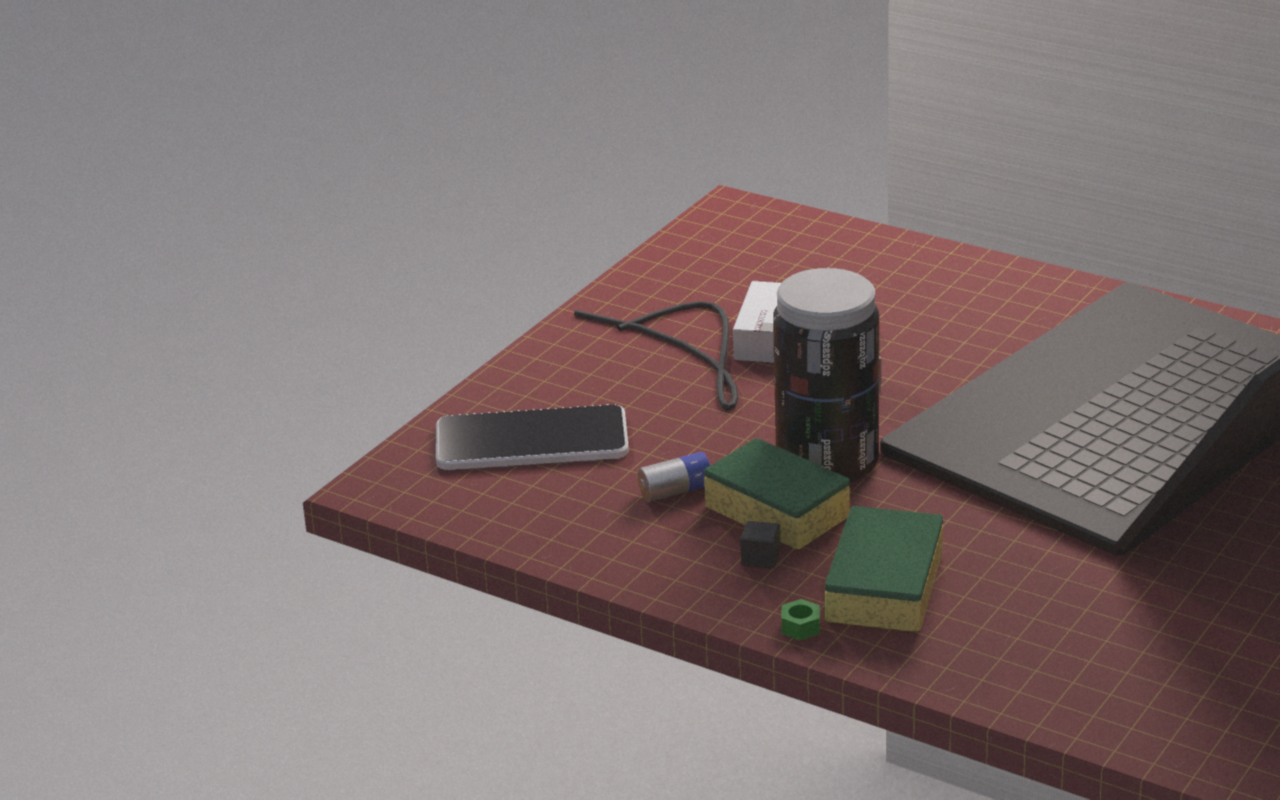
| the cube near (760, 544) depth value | 187 cm |
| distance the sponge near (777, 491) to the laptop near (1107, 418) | 28 cm |
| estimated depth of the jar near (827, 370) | 192 cm |
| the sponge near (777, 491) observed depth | 191 cm |
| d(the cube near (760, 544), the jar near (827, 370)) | 14 cm |
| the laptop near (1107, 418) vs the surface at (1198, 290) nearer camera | The laptop near (1107, 418) |
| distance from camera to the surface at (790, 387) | 194 cm |
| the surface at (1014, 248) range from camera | 270 cm |
